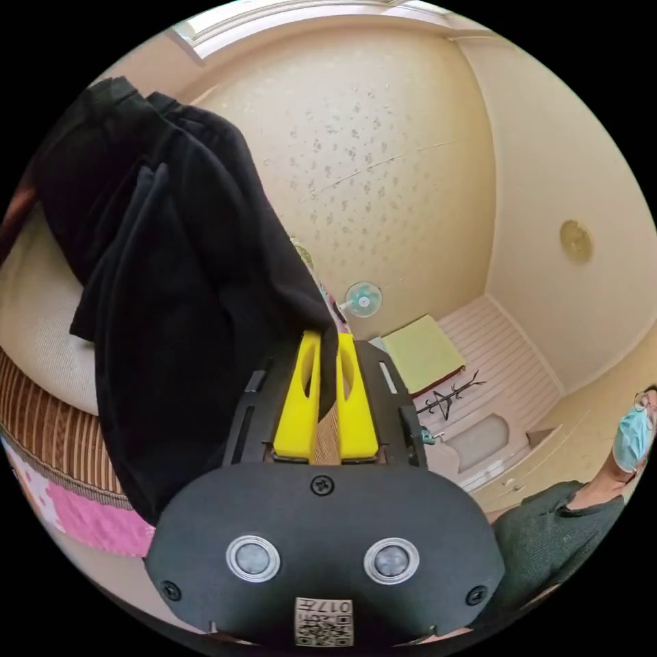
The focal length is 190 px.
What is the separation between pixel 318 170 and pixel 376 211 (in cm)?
67.1

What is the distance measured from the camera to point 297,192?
1.334 meters

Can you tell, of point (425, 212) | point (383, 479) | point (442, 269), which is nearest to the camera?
point (383, 479)

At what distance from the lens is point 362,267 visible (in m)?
2.021

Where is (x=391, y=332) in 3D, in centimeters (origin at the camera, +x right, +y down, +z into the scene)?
(98.4, -5.8, 300.3)

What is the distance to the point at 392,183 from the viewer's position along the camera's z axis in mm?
1411

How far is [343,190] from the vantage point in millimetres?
1402

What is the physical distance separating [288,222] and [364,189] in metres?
0.751

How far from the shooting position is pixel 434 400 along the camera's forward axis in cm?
236.3

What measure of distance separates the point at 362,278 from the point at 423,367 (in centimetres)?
150.5

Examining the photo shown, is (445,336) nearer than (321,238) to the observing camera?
No

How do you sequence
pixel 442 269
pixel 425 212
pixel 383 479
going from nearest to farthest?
pixel 383 479 → pixel 425 212 → pixel 442 269

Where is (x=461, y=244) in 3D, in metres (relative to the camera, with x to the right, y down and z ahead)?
(1.738, -1.216, 2.031)

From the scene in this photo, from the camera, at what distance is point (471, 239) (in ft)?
6.539

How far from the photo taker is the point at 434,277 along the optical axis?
92.93 inches

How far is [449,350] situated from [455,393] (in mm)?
612

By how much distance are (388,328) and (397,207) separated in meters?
1.779

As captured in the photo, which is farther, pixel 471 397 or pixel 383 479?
pixel 471 397

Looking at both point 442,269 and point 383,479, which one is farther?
point 442,269

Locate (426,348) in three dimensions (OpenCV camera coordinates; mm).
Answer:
(1410, 179, 2638)

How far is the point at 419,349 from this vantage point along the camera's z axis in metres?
2.675

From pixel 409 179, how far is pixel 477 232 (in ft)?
4.364

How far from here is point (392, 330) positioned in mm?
2970
